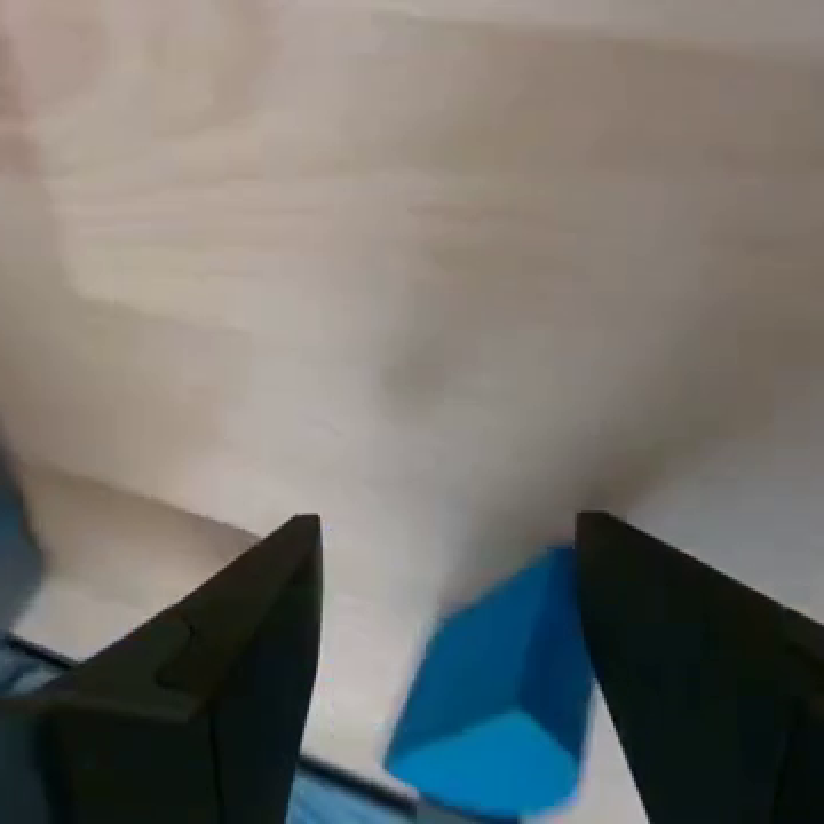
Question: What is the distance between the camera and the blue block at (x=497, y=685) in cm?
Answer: Roughly 10.2 cm.

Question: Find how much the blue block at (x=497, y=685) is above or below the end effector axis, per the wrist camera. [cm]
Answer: Down 1.5 cm.

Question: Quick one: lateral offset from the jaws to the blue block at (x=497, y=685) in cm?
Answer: Right 0.7 cm.

